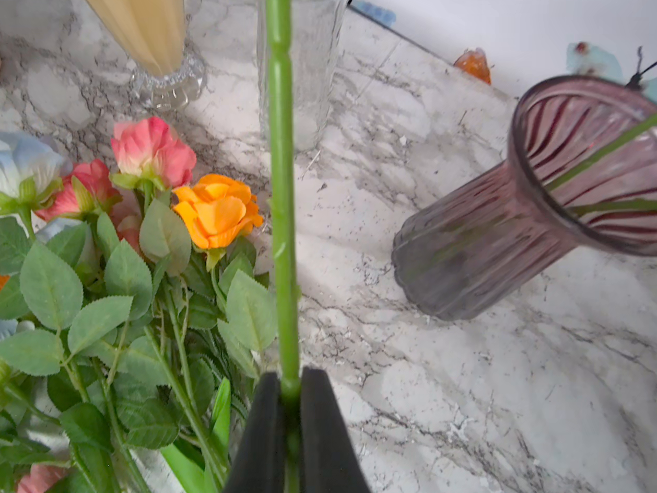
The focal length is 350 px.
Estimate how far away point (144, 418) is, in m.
0.254
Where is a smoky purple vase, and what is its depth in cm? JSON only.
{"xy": [474, 245], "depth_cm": 24.9}
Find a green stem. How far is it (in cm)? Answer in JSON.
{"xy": [586, 163], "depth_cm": 19.8}
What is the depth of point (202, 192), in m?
0.283
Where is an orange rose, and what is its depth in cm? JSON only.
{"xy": [216, 208], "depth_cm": 27.6}
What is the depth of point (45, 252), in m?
0.243
